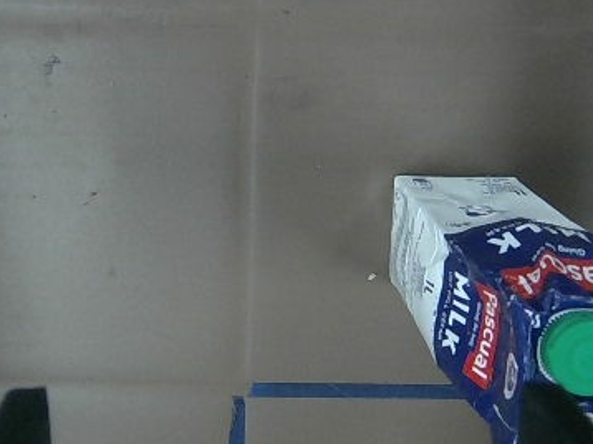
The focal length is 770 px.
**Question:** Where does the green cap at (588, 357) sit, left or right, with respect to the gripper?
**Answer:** right

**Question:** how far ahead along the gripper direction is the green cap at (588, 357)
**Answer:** about 0.122 meters

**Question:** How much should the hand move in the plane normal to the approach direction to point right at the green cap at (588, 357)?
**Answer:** 0.123 meters to the right, 0.040 meters down

